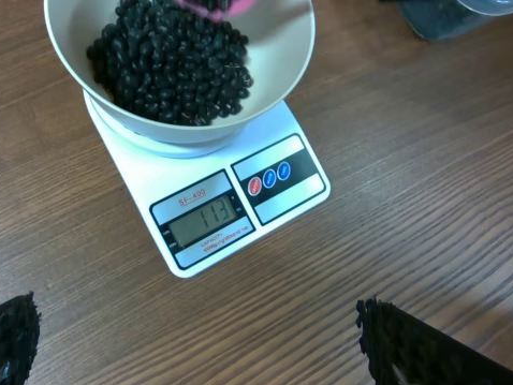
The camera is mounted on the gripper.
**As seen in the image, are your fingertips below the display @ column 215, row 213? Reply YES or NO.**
YES.

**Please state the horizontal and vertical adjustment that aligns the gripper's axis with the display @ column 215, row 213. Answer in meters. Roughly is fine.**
You'd move 0.01 m to the right and 0.06 m down.

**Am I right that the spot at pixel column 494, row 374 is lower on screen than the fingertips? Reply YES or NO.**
YES.

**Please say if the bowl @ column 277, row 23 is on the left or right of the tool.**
Hmm, right.

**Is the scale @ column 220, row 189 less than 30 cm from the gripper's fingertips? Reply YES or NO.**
YES

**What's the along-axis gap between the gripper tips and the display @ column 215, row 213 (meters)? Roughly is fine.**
I'd say 0.17 m.

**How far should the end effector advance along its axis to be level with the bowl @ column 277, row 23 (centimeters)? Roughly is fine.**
Roughly 22 cm.

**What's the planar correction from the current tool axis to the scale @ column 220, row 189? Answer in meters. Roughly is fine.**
The sideways and vertical offset from the gripper's axis to the scale @ column 220, row 189 is 0.01 m to the right and 0.05 m down.

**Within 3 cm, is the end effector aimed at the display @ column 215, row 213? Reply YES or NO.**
NO

